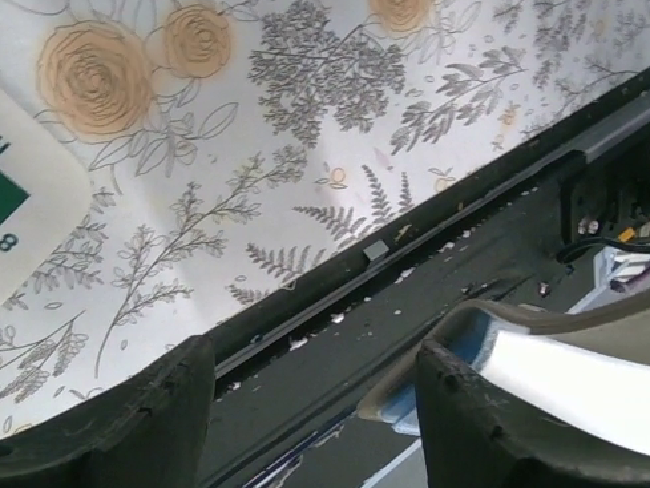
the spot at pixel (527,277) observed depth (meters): 0.39
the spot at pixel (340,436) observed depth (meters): 0.32
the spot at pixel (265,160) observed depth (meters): 0.25
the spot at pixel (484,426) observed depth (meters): 0.09
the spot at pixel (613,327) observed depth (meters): 0.09
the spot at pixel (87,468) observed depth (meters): 0.07
